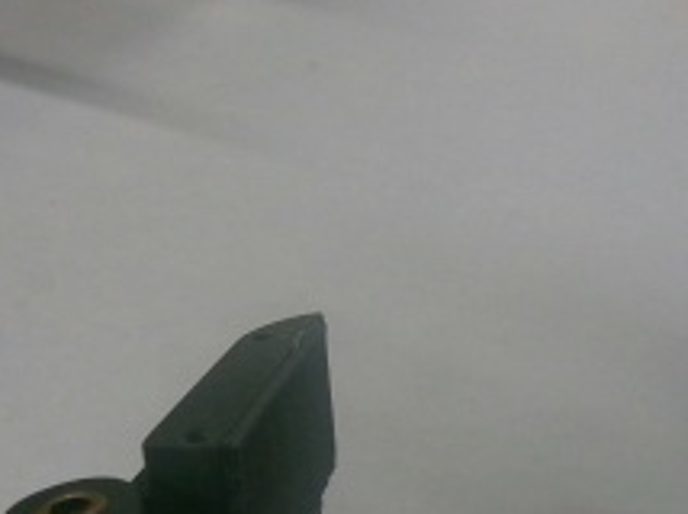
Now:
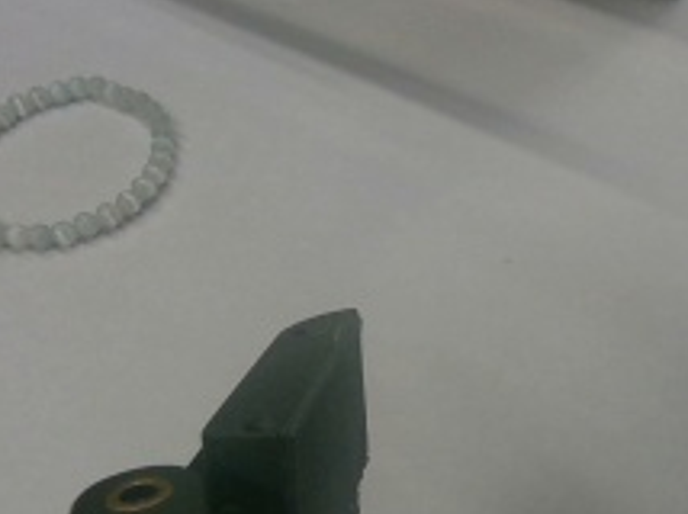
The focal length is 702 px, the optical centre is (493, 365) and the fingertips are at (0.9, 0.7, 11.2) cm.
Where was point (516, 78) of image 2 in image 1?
[83, 40]
